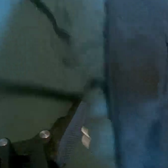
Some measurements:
Say the depth of the dark garment at (156, 56). [cm]
Answer:
16.9 centimeters.
Is the spot at (9, 121) farther from the camera than the spot at (7, 147)? Reply YES or NO.
Answer:
YES.
The spot at (20, 48) to the dark garment at (156, 56), how far (cm)?
Answer:
15.0 centimeters.
